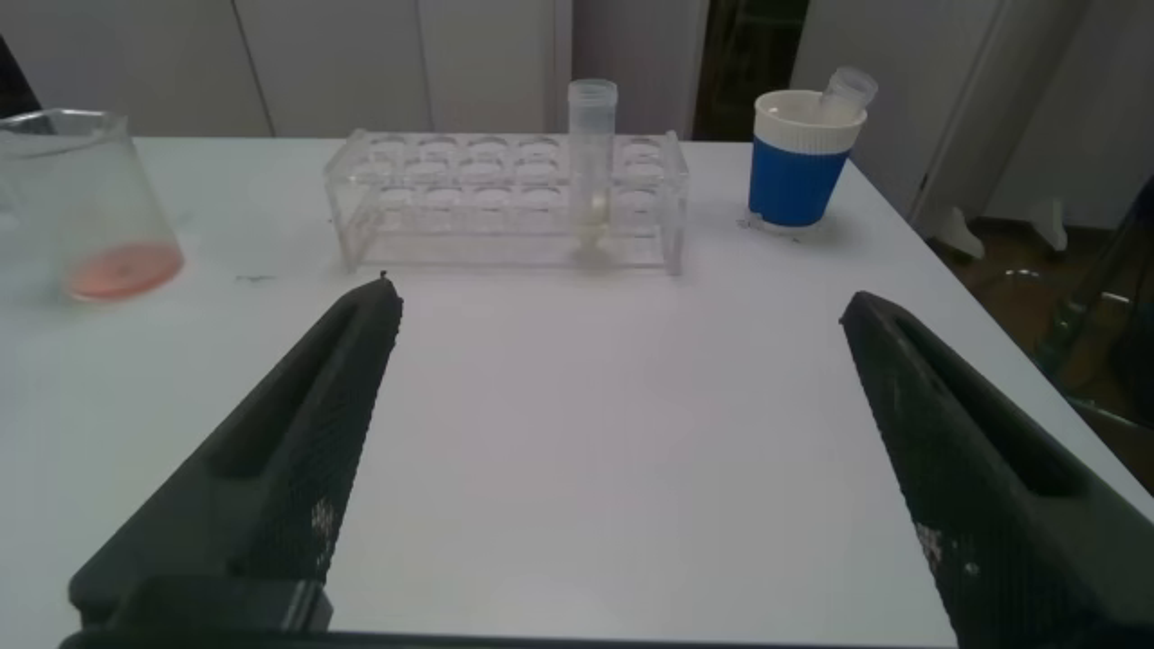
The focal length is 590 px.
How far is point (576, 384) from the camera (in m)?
0.331
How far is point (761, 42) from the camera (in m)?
2.652
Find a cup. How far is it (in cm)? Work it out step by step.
Pixel: (78, 188)
Opposite edges: (46, 110), (125, 295)
Apparent size = sqrt((125 - 46)**2 + (295 - 110)**2) = 201 px
Real size ~ 12.6 cm
Distance = focal length * real size / apparent size = 590 * 12.6 / 201 = 37.0 cm
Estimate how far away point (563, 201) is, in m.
0.397
